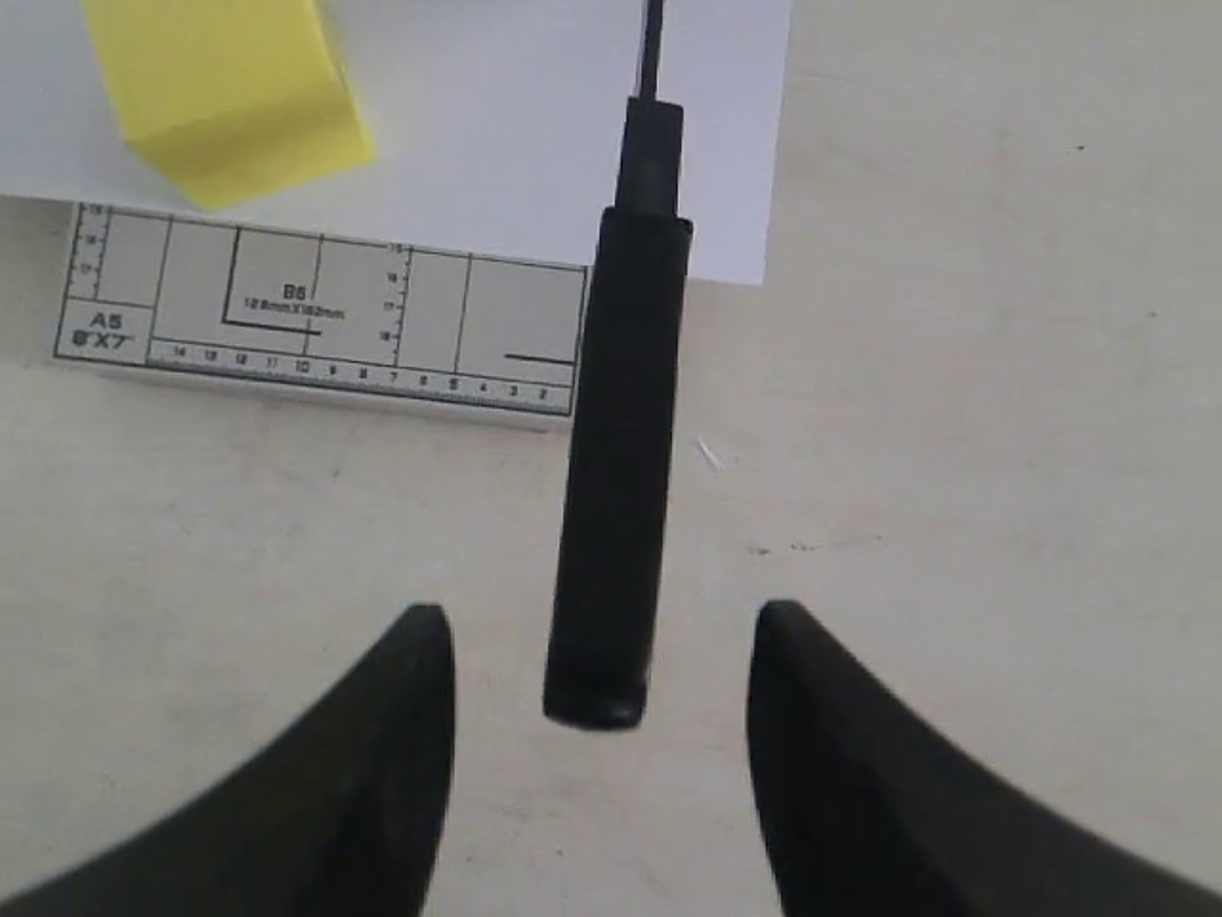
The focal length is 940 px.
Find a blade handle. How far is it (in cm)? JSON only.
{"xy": [623, 480], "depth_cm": 17.4}
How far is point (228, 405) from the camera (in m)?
0.349
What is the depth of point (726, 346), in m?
0.354
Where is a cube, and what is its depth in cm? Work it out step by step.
Position in the image: (231, 85)
Edges: (115, 116), (334, 49)
Span in pixels = sqrt((334 - 115)**2 + (116 - 49)**2) = 229 px
Physical span ~ 6.2 cm
Depth = focal length * physical span / span in pixels = 940 * 6.2 / 229 = 25.4 cm
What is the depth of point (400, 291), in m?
0.317
